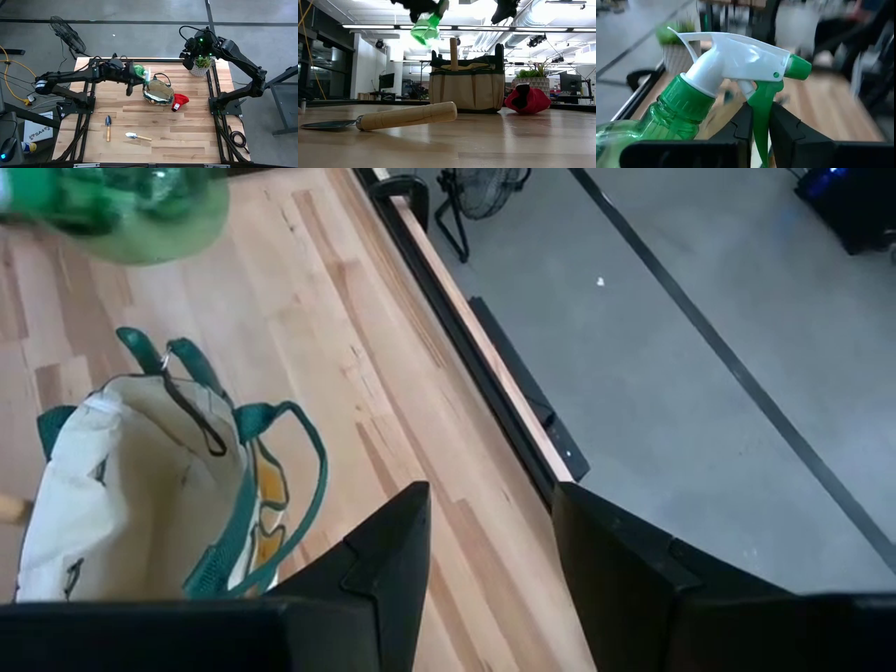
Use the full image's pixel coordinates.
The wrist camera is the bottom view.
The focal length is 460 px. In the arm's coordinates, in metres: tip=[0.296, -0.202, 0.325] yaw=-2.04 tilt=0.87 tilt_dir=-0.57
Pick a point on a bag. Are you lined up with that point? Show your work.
Bag: at (126, 504)
Going straight down, the gripper lands at: (426, 621)
Offset right in the image ≈ -0.223 m
Offset up in the image ≈ 0.066 m
Image right, in the arm's axes = (cos(yaw), sin(yaw)) = (cos(-2.04), sin(-2.04)) = (-0.452, -0.892)
Image up, in the arm's axes = (-sin(yaw), cos(yaw)) = (0.892, -0.452)
Move = offset right × image right + offset up × image up = -0.223 × (-0.452, -0.892) + 0.066 × (0.892, -0.452) = (0.160, 0.169) m
Goal = tip + move = (0.296, -0.202) + (0.160, 0.169) = (0.456, -0.033) m
Distance to move = √(0.160² + 0.169²) = 0.233 m
Lined up (within 0.02 m)? 0.233 ≥ 0.02, so no
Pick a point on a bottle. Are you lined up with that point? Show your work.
Bottle: at (119, 209)
Going straight down, the gripper lands at: (426, 621)
Offset right in the image ≈ -0.162 m
Offset up in the image ≈ 0.149 m
Image right, in the arm's axes = (cos(yaw), sin(yaw)) = (cos(-2.04), sin(-2.04)) = (-0.452, -0.892)
Image up, in the arm's axes = (-sin(yaw), cos(yaw)) = (0.892, -0.452)
Move = offset right × image right + offset up × image up = -0.162 × (-0.452, -0.892) + 0.149 × (0.892, -0.452) = (0.206, 0.077) m
Goal = tip + move = (0.296, -0.202) + (0.206, 0.077) = (0.502, -0.125) m
Distance to move = √(0.206² + 0.077²) = 0.220 m
Lined up (within 0.02 m)? 0.220 ≥ 0.02, so no
